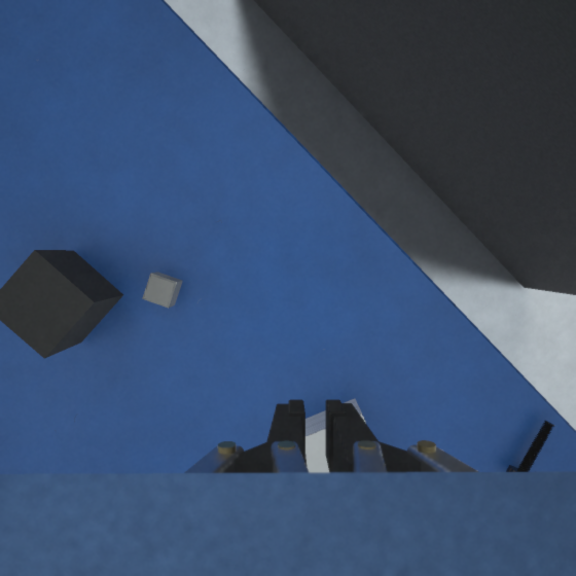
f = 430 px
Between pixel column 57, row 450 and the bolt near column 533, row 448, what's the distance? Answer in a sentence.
The straight-line distance between pixel column 57, row 450 and the bolt near column 533, row 448 is 14.9 in.
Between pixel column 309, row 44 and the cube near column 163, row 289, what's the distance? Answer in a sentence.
The straight-line distance between pixel column 309, row 44 and the cube near column 163, row 289 is 40.4 in.
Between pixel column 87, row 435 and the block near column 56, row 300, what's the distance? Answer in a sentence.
The straight-line distance between pixel column 87, row 435 and the block near column 56, row 300 is 5.0 in.
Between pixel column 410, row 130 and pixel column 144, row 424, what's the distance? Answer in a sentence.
The straight-line distance between pixel column 410, row 130 and pixel column 144, row 424 is 36.8 in.
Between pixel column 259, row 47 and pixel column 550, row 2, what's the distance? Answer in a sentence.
The straight-line distance between pixel column 259, row 47 and pixel column 550, row 2 is 33.7 in.
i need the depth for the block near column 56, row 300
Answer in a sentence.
The block near column 56, row 300 sits 11.1 in from the camera.
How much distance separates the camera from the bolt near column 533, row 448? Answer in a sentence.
In this image, the depth of the bolt near column 533, row 448 is roughly 13.1 in.
